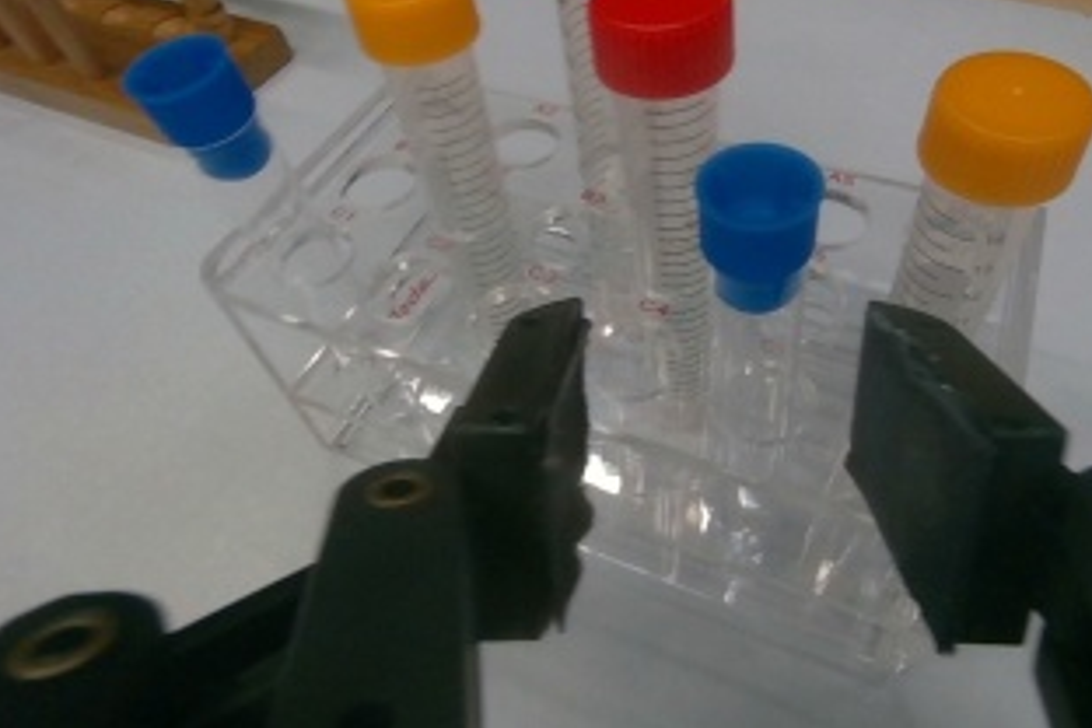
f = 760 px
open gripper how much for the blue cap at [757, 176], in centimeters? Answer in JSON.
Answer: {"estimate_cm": 1.4}
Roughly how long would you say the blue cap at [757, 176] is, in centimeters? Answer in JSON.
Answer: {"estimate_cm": 2.2}
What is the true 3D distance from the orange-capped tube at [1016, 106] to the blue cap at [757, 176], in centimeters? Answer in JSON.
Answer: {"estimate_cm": 3.4}
